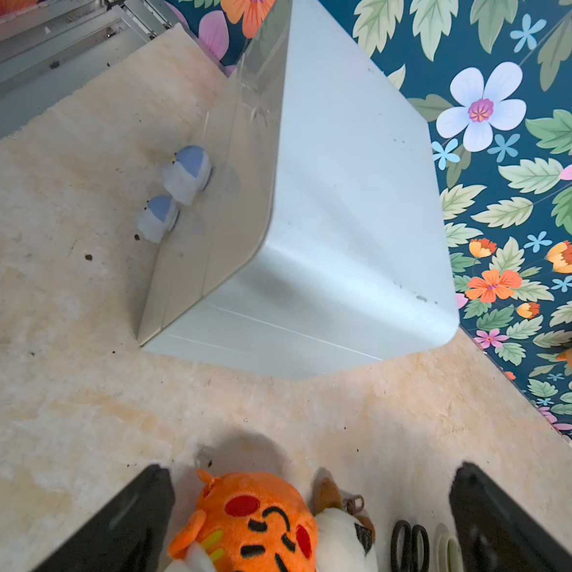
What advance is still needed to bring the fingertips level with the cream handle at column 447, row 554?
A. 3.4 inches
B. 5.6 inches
B

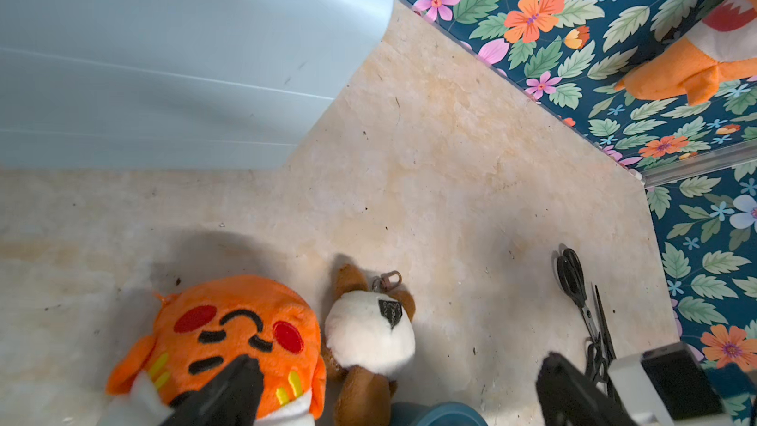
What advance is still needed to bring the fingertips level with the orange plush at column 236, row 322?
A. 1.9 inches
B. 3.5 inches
A

